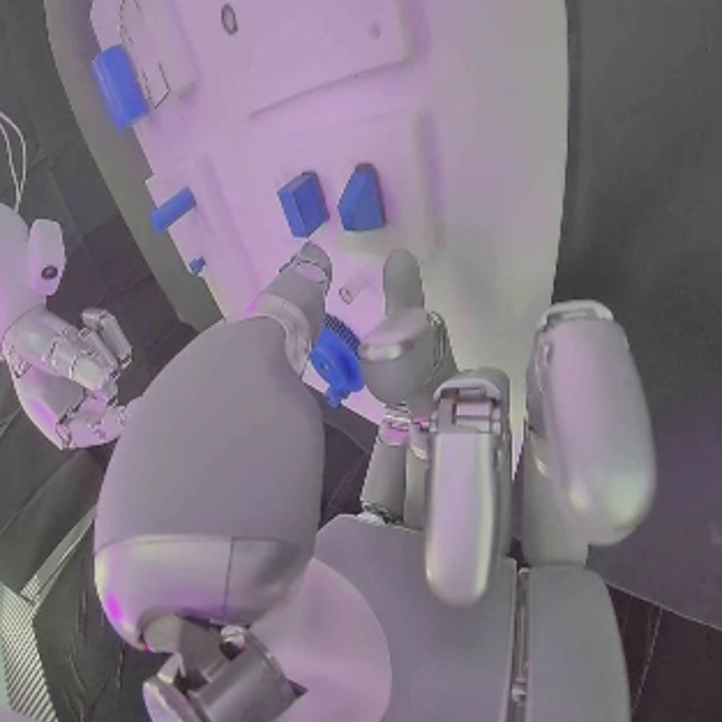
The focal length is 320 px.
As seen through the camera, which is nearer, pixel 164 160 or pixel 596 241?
pixel 596 241

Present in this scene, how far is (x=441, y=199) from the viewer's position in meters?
0.117

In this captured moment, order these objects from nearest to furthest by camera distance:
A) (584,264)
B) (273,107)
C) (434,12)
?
(434,12) < (584,264) < (273,107)

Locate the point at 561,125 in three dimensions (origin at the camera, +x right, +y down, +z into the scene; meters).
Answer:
(0.063, -0.058, 0.074)

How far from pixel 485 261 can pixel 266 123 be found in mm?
127

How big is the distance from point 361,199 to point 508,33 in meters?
0.072

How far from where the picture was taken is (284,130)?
140 mm

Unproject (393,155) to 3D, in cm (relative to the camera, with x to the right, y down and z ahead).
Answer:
(1.3, -6.3, 10.9)

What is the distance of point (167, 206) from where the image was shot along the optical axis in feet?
0.674

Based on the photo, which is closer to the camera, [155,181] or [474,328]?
[474,328]

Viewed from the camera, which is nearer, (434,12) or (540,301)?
(434,12)

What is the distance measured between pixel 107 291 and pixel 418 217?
3.918 feet

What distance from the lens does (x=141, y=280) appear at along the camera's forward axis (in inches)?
39.03

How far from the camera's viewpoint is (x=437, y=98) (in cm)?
9.2

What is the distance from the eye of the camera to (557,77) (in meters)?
0.066

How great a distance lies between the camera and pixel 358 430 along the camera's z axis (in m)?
0.354

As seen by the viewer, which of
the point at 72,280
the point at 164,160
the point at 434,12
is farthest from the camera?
the point at 72,280

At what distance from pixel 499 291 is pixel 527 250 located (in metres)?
0.022

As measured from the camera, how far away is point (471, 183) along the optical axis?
105 millimetres

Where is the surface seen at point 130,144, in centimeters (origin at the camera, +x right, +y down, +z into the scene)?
(-28.9, -21.6, 28.7)

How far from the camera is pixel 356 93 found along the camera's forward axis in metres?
0.108

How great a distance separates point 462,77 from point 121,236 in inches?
47.21

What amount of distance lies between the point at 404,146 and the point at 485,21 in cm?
4.6
